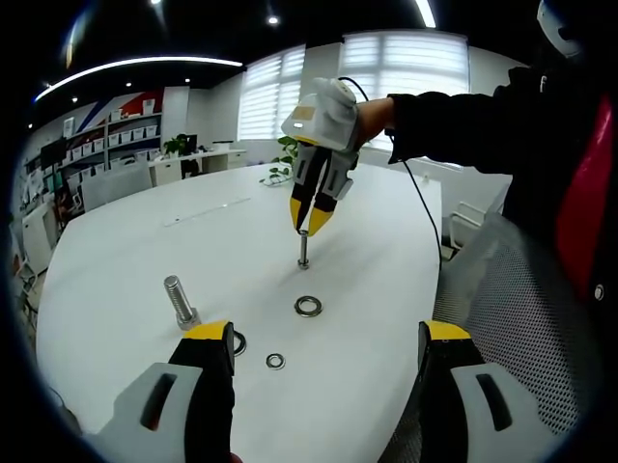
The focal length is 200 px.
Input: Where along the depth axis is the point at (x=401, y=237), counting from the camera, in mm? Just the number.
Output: 464
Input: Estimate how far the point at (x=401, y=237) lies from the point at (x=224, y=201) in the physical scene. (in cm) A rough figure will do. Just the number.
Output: 53
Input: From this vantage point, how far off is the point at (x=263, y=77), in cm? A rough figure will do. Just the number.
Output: 294
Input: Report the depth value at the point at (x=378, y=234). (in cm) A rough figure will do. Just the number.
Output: 47
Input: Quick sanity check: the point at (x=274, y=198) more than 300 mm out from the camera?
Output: Yes.
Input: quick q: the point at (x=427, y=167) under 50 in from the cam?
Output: No.
